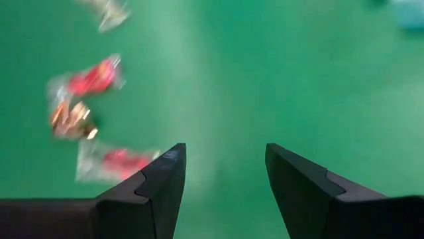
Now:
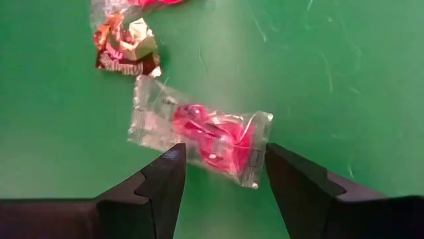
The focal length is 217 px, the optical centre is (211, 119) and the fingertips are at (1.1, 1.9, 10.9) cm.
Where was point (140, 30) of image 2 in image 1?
[81, 108]
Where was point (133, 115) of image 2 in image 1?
[79, 165]
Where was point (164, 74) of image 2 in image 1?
[97, 135]
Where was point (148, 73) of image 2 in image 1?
[87, 136]
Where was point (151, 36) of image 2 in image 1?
[88, 112]
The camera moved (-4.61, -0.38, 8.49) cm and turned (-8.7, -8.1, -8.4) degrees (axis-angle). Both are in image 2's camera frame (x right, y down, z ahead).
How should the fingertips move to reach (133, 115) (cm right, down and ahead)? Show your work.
Match in image 1: (79, 165)
Lens distortion: small, but the parallax is too slight for a reliable depth
Depth by eye ~ 12.4 cm
Right of the camera = (x - centre x) * depth / focal length = (133 - 211) * 12.4 / 217 = -4.5 cm
Down from the camera = (y - centre y) * depth / focal length = (115 - 119) * 12.4 / 217 = -0.2 cm
From the fingertips = (right, down, depth) - fingertips = (-4.5, -0.2, 12.4) - (1.1, 1.9, 10.9) = (-5.6, -2.1, 1.5) cm
Between the fingers? no
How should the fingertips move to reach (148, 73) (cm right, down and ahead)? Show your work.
Match in image 1: (87, 136)
Lens distortion: small
Without the rotation = (87, 136) rotated by (8.7, 8.1, 8.4) degrees = (126, 88)
Parallax in x = 126 - 148 = -22 px
Pixels from centre = 126 - 211 = -85 px
Depth = (focal length * move right - pixels from centre * move ahead) / parallax = (217 * (-4.61) - (-85) * 8.49) / (-22) = (-1000.37 - (-721.65)) / (-22) = -278.72 / (-22) = 12.7 cm
Right of the camera = (x - centre x) * depth / focal length = (148 - 211) * 12.7 / 217 = -3.7 cm
Down from the camera = (y - centre y) * depth / focal length = (73 - 119) * 12.7 / 217 = -2.7 cm
From the fingertips = (right, down, depth) - fingertips = (-3.7, -2.7, 12.7) - (1.1, 1.9, 10.9) = (-4.8, -4.6, 1.8) cm
Between the fingers? no
